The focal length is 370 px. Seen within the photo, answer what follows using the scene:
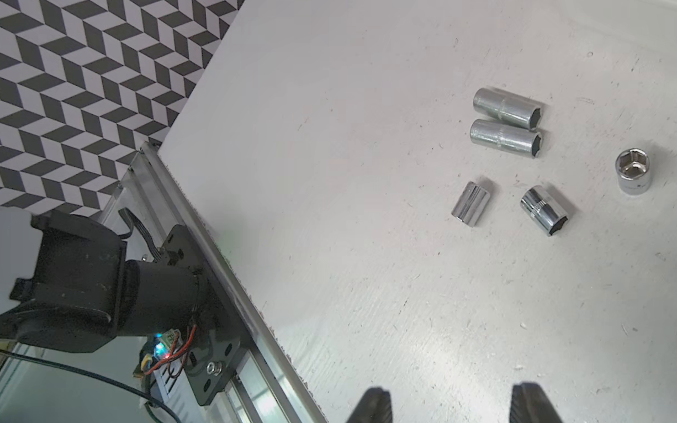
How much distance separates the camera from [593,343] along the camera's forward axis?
17.5cm

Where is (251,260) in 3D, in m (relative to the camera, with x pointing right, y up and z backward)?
(-0.074, -0.041, -0.370)

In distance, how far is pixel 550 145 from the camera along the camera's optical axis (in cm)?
20.9

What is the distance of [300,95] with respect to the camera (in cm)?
38.8

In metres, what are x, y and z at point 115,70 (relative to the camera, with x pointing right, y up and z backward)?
(-0.282, 0.175, -0.545)

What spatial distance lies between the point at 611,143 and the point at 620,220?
0.043 m

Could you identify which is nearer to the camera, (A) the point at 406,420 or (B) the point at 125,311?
(A) the point at 406,420

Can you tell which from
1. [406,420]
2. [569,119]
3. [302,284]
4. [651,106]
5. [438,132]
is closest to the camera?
[651,106]

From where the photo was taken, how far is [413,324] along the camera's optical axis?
0.246m

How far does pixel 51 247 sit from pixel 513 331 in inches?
11.81

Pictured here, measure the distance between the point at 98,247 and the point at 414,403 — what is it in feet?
0.821

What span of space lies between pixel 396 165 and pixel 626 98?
16.0 cm

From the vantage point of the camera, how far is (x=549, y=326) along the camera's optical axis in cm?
19.0

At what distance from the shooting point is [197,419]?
36.4 centimetres

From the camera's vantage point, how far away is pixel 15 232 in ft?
0.921

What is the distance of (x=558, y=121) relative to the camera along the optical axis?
8.21 inches

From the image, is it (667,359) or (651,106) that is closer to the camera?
(667,359)

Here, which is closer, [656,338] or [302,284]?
[656,338]

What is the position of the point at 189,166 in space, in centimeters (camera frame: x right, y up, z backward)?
(-17.3, 5.4, -49.6)

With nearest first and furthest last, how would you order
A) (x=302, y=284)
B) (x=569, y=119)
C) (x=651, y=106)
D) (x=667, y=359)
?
(x=667, y=359) < (x=651, y=106) < (x=569, y=119) < (x=302, y=284)

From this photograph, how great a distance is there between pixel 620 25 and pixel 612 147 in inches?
2.51

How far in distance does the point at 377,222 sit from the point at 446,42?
14.7cm

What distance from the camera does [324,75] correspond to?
369 millimetres
